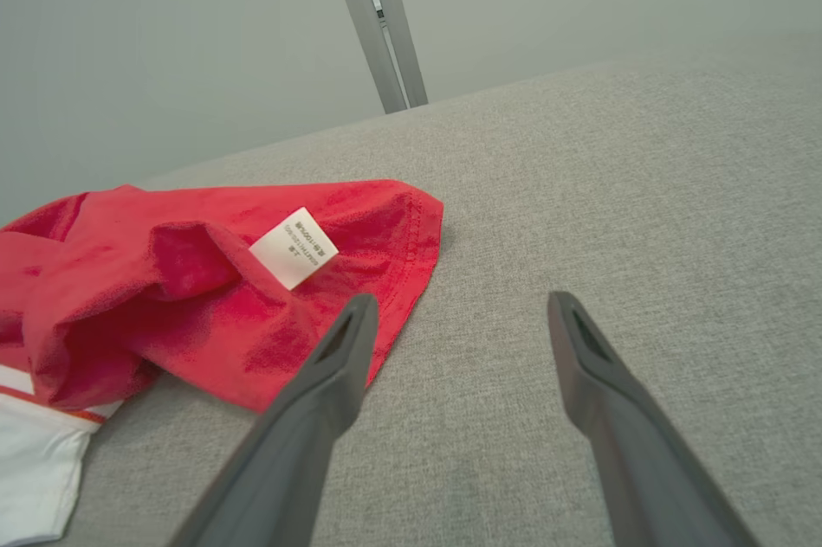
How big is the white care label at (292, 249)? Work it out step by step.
True span: about 2.9 cm
Endpoints: (268, 269), (320, 228)
Apparent span = sqrt((320 - 268)^2 + (269 - 228)^2) = 66 px
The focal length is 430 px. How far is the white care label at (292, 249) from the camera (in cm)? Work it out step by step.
Depth = focal length * true span / apparent span = 430 * 2.9 / 66 = 18.9 cm
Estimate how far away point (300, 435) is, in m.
0.070
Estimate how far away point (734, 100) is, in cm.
27.5
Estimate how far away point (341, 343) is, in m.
0.091
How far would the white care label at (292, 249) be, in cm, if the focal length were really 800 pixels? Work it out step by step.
Depth = focal length * true span / apparent span = 800 * 2.9 / 66 = 35.2 cm
